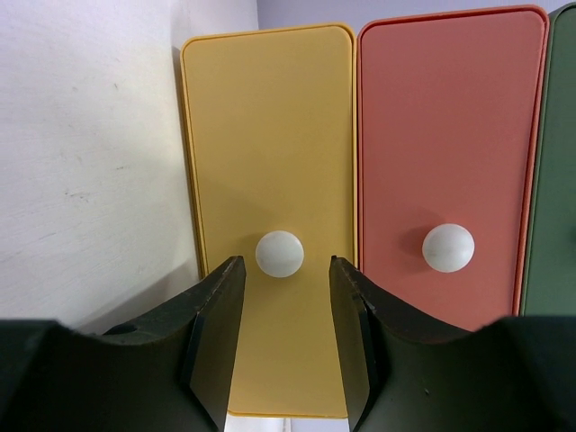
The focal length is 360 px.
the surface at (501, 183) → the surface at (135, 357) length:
152mm
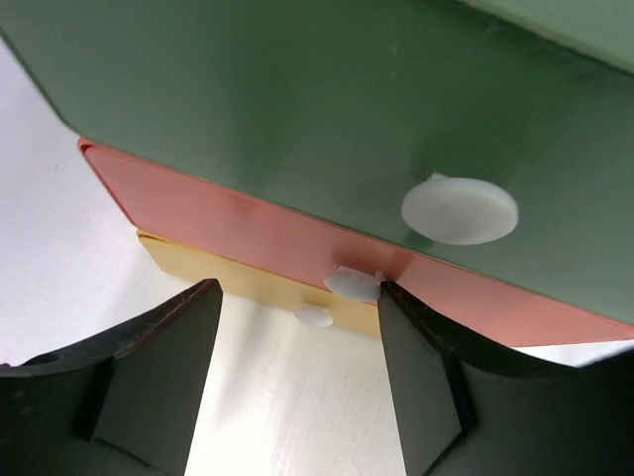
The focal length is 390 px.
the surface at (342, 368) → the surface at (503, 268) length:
151mm
